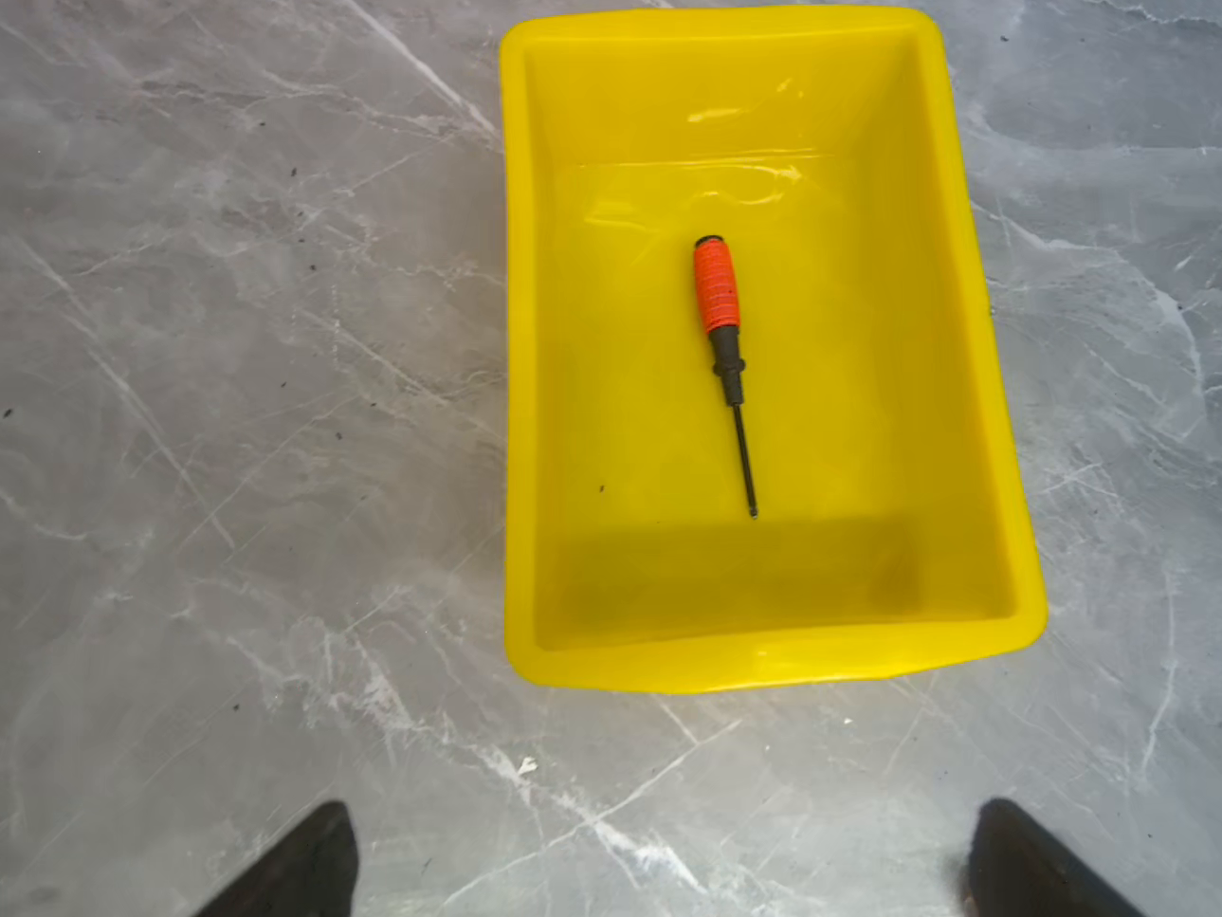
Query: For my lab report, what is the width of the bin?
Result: 18.3 centimeters.
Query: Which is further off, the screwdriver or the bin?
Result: The screwdriver.
